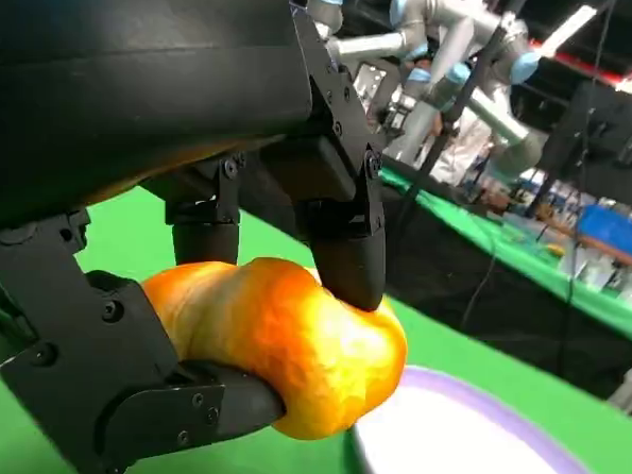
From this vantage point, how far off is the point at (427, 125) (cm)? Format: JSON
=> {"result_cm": 177.2}
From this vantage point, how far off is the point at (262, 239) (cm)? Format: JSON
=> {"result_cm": 54.8}
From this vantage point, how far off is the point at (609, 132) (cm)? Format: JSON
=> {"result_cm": 209.0}
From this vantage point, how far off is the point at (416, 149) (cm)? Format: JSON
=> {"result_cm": 183.1}
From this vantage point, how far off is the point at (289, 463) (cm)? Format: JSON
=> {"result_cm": 21.9}
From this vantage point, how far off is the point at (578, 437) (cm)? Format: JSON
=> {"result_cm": 39.5}
